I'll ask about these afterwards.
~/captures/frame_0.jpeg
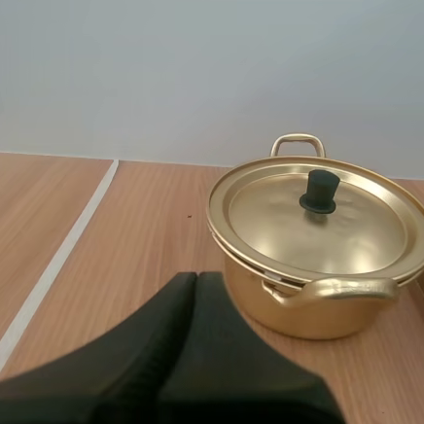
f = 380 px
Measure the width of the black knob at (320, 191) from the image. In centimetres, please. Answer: 2.1 centimetres
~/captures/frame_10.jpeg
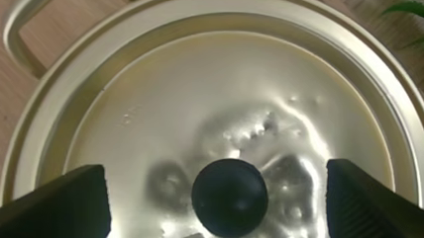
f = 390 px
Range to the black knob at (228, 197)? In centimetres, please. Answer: 11.9 centimetres
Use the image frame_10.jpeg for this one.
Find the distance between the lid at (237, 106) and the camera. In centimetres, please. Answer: 15.2 centimetres
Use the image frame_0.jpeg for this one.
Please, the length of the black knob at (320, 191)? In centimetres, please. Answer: 3.4 centimetres
